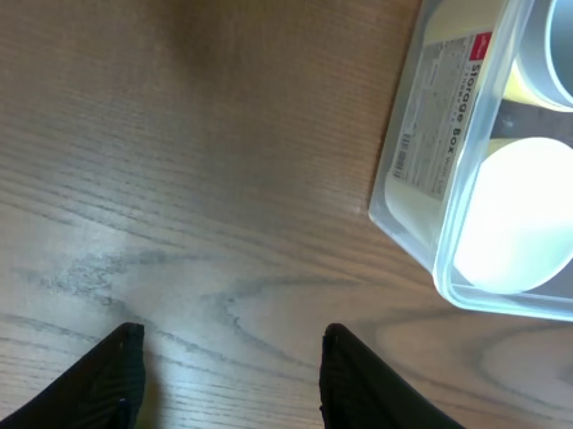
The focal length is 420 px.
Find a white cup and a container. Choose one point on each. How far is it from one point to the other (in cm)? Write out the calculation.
White cup: at (527, 223), depth ~ 20.0 cm
Container: at (456, 114), depth ~ 19.5 cm
Offset across the image ~ 6.4 cm
Depth offset = 20.0 - 19.5 = 0.5 cm
Straight-line distance = sqrt(offset across the image**2 + depth offset**2) = sqrt(6.4**2 + 0.5**2) = 6.4 cm
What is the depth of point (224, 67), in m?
0.248
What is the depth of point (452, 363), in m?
0.333
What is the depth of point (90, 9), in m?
0.230
